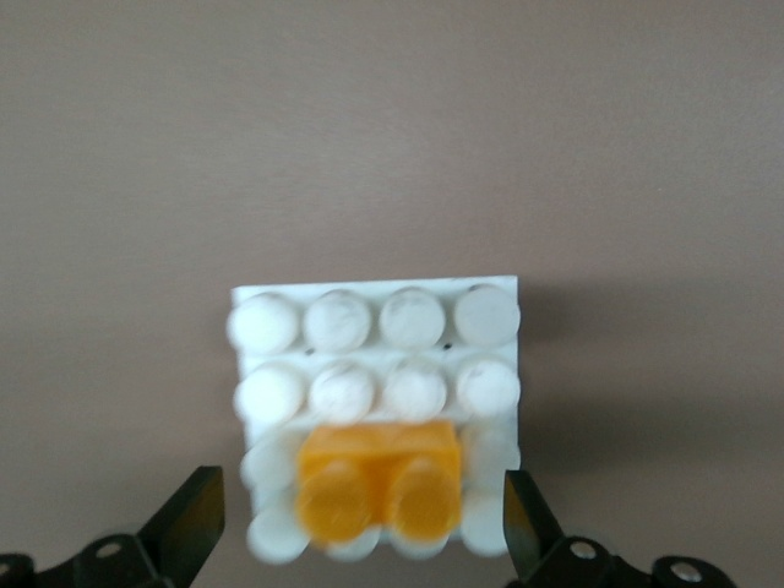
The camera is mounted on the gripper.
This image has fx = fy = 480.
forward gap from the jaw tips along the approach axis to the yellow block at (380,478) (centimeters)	2.2
